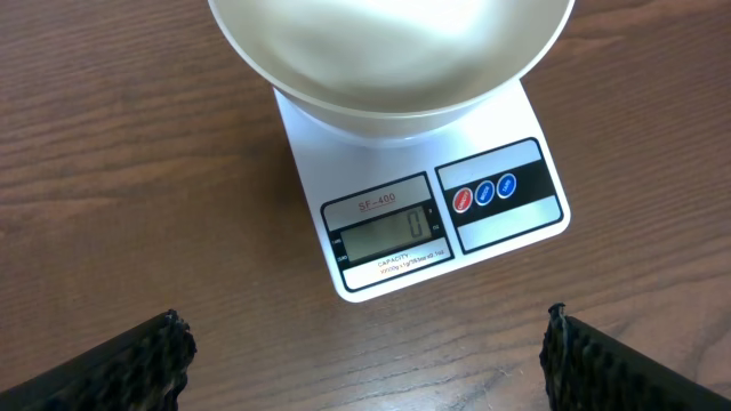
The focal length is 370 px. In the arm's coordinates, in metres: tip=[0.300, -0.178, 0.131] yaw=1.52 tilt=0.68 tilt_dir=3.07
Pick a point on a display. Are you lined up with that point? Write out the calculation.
Display: at (396, 230)
Going straight down, the gripper lands at: (362, 310)
Offset right in the picture ≈ 0.020 m
Offset up in the picture ≈ 0.048 m
Picture right, in the arm's axes = (cos(yaw), sin(yaw)) = (cos(1.52), sin(1.52)) = (0.051, 0.999)
Picture up, in the arm's axes = (-sin(yaw), cos(yaw)) = (-0.999, 0.051)
Move = offset right × picture right + offset up × picture up = 0.020 × (0.051, 0.999) + 0.048 × (-0.999, 0.051) = (-0.047, 0.022) m
Goal = tip + move = (0.300, -0.178) + (-0.047, 0.022) = (0.253, -0.156) m
Distance to move = √((-0.047)² + 0.022²) = 0.052 m
Lined up (within 0.02 m)? 0.052 ≥ 0.02, so no
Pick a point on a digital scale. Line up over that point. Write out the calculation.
Digital scale: at (427, 204)
Going straight down, the gripper lands at: (362, 310)
Offset right in the picture ≈ 0.038 m
Offset up in the picture ≈ 0.063 m
Picture right, in the arm's axes = (cos(yaw), sin(yaw)) = (cos(1.52), sin(1.52)) = (0.051, 0.999)
Picture up, in the arm's axes = (-sin(yaw), cos(yaw)) = (-0.999, 0.051)
Move = offset right × picture right + offset up × picture up = 0.038 × (0.051, 0.999) + 0.063 × (-0.999, 0.051) = (-0.061, 0.041) m
Goal = tip + move = (0.300, -0.178) + (-0.061, 0.041) = (0.239, -0.137) m
Distance to move = √((-0.061)² + 0.041²) = 0.073 m
Lined up already (within 0.02 m)? 0.073 ≥ 0.02, so no
